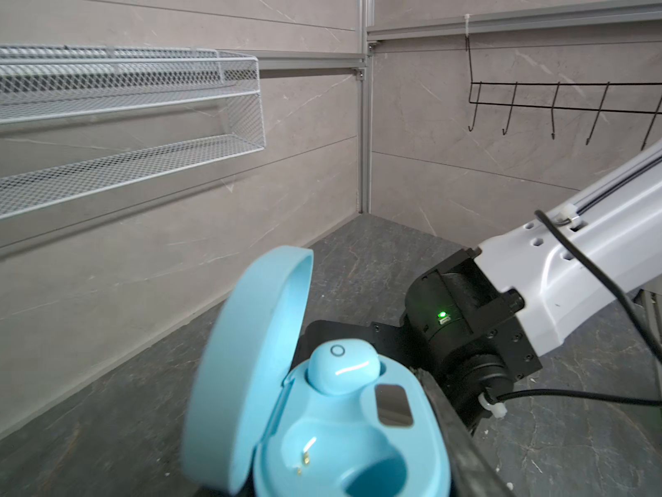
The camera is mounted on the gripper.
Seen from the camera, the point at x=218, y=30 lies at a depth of 48.2 centimetres.
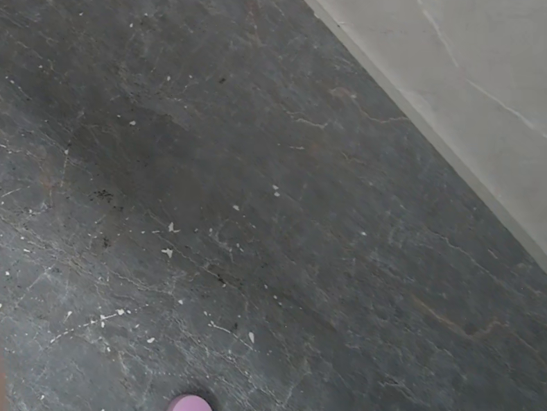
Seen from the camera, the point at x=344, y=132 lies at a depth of 60.3 centimetres.
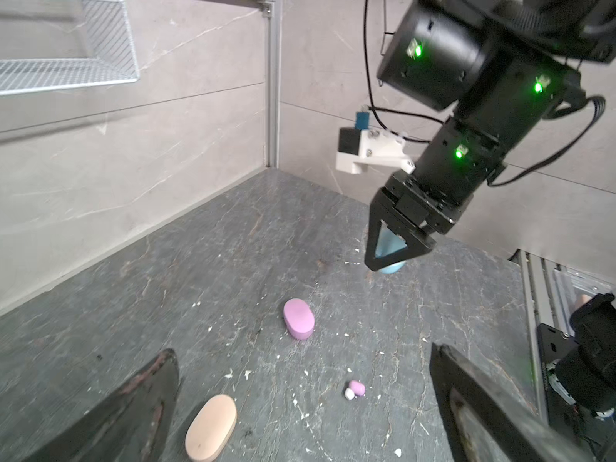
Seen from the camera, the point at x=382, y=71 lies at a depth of 18.0 centimetres.
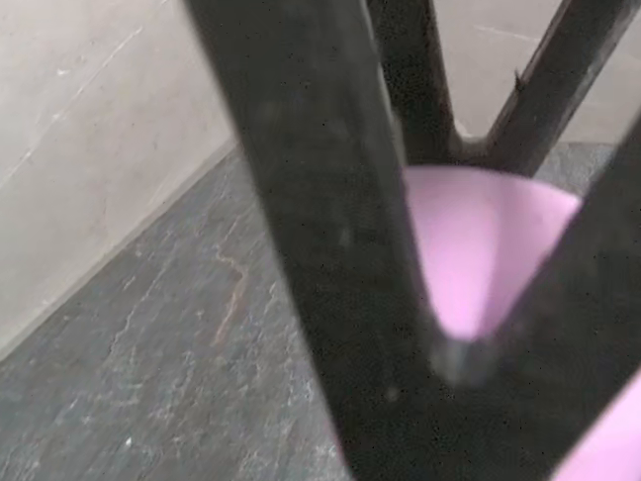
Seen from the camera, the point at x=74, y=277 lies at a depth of 65.1 centimetres.
